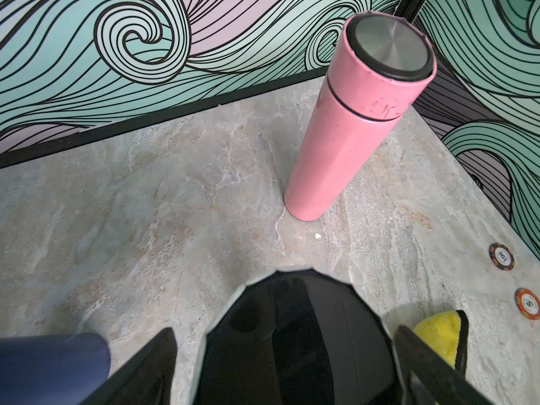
Operator: If the gripper moved left, as seen from its wrist camera, would that carry it toward the dark round poker chip located at 502,257?
Robot: no
Operator: If the photo were rotated 180 degrees, would the orange poker chip located at 529,305 be to the left or right of the black lid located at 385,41?
Robot: left
Operator: Would a stick that only spans the distance from the camera to the black lid be long enough to touch the orange poker chip located at 529,305 from the camera?
Robot: no
Operator: To stop the black lid from being pushed sideways into the orange poker chip located at 529,305, which side of the black lid should a stopper go on, left or right, as the camera sees it?
Robot: right
Operator: Viewing this photo on a small screen that starts at the top and scrolls down, which of the dark round poker chip located at 502,257 or the black lid comes into view last?
Robot: the dark round poker chip
Operator: If the gripper always grabs whichever remaining object is closest to the camera, would it grab the black lid earlier than the orange poker chip located at 529,305?
Robot: yes
